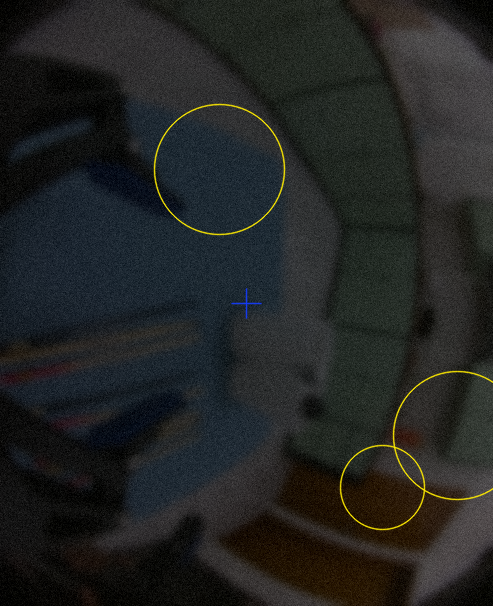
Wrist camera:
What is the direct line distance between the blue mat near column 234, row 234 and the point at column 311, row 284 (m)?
Around 1.424 m.
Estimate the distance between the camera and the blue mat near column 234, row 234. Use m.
The camera is 0.309 m from the blue mat near column 234, row 234.
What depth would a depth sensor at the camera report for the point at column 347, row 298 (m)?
I'd estimate 1.823 m.
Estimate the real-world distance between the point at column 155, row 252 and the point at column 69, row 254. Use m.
0.093 m or so.
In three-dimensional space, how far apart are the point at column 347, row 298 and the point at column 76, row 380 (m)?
They're about 1.952 m apart.
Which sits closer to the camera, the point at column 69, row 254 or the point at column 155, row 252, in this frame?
The point at column 69, row 254.
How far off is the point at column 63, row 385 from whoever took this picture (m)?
The camera is 0.163 m from the point at column 63, row 385.
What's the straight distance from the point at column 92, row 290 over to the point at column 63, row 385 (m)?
The distance is about 0.098 m.
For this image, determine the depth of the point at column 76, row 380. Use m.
The camera is 0.174 m from the point at column 76, row 380.
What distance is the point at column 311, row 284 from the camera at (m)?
About 1.641 m.
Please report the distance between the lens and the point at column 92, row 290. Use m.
Around 0.183 m.
